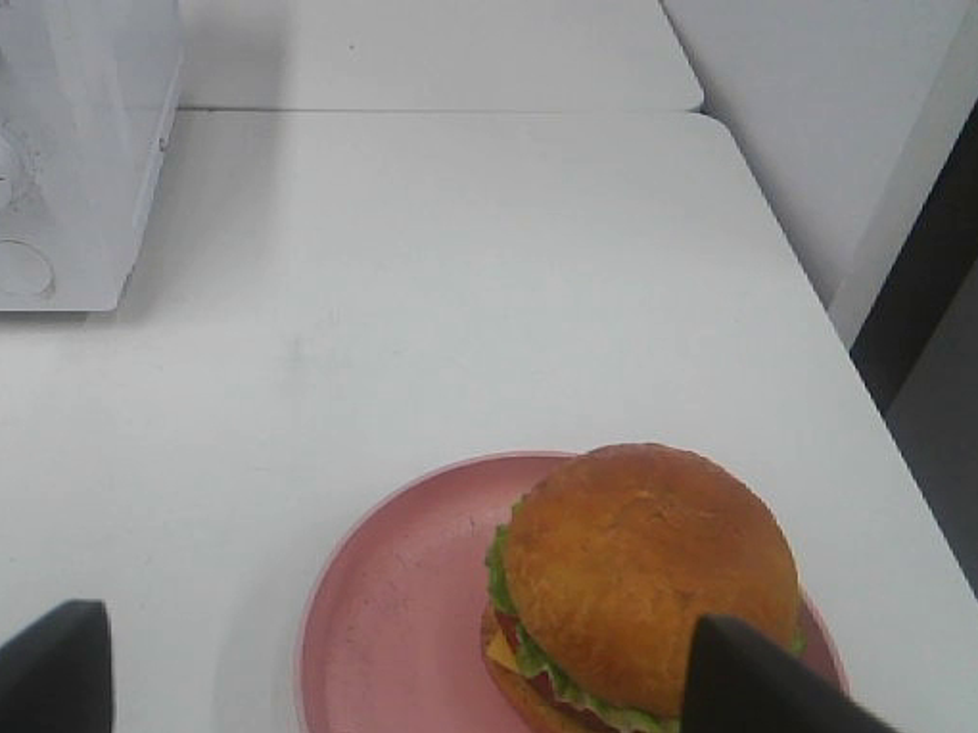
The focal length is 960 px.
Project the fingertip-to-burger seen at (639, 597) vector onto the approach axis: how long is it? Round it. 16 centimeters
What planar nudge makes the fingers point straight at the pink plate seen at (392, 710)? Round it. left 0 centimeters, then down 16 centimeters
How far does the hand have to reach forward to get level with the pink plate seen at (392, 710)? Round it. 21 centimeters
gripper to the burger seen at (639, 597): go left or go right? right
